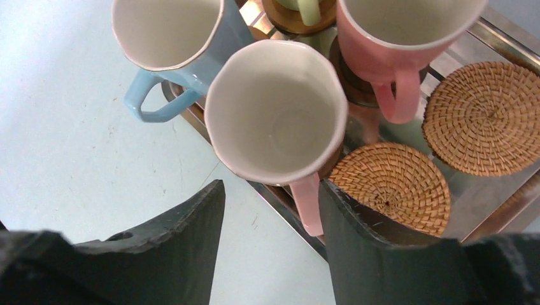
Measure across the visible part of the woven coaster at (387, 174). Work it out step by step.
Physical span: about 9.7 cm
Edge pixels: (347, 155), (449, 208)
Span in pixels = sqrt((449 - 347)^2 + (208 - 155)^2) = 115 px
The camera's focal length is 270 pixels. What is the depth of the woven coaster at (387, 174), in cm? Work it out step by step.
Distance = focal length * physical span / span in pixels = 270 * 9.7 / 115 = 22.8 cm
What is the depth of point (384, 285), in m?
0.064
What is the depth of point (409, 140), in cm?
25.2
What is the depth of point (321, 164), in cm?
15.0
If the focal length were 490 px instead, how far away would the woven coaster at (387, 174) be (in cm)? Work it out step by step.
Distance = focal length * physical span / span in pixels = 490 * 9.7 / 115 = 41.3 cm
